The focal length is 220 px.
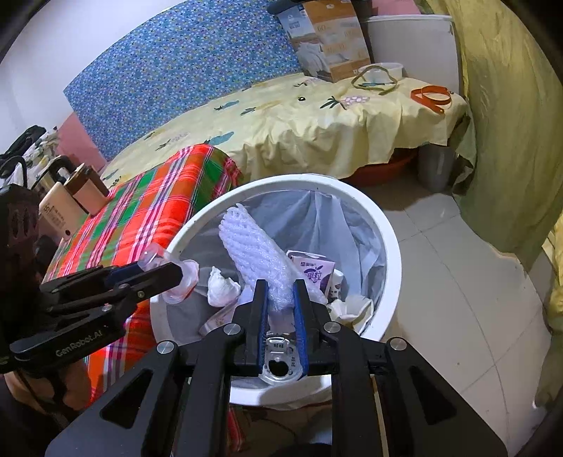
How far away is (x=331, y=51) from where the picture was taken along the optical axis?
76.7 cm

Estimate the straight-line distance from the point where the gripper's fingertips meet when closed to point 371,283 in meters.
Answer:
0.104

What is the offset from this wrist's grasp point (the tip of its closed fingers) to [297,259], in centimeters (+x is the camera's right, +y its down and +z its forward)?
(2.2, -1.0, 8.9)

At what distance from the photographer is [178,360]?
6.0 centimetres

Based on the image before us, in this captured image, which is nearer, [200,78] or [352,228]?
[352,228]

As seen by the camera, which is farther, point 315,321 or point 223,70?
point 223,70

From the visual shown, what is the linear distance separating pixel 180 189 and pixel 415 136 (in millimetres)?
668

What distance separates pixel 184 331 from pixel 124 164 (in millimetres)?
1232

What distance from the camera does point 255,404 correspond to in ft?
0.339

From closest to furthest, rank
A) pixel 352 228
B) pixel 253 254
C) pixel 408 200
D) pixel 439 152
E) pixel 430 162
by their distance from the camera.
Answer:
pixel 253 254 < pixel 352 228 < pixel 439 152 < pixel 430 162 < pixel 408 200

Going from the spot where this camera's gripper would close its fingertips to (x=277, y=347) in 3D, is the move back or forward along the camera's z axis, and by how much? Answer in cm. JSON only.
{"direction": "forward", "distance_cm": 2.3}

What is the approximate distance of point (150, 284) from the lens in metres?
0.121

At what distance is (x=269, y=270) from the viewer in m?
0.136

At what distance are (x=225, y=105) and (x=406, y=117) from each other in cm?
95.4

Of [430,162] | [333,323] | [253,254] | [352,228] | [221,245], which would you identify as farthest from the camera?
[430,162]

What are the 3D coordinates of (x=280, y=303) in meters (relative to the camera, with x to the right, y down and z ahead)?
(0.003, 0.037, 0.111)

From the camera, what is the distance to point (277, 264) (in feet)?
0.443

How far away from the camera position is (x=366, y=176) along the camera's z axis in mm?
819

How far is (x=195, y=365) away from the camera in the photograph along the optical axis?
56 millimetres

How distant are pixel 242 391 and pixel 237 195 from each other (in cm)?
21.4

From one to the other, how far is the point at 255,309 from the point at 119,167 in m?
1.331

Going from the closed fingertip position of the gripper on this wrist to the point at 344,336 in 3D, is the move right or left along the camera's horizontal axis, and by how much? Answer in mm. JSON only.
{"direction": "right", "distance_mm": 24}

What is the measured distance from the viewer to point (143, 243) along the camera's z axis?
25.9cm

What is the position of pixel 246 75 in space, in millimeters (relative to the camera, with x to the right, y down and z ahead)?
(-182, -1025, 1118)

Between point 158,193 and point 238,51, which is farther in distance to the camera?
point 238,51

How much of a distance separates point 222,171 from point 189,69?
3.736 feet

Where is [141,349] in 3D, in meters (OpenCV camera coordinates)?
(-0.130, 0.113, 0.160)
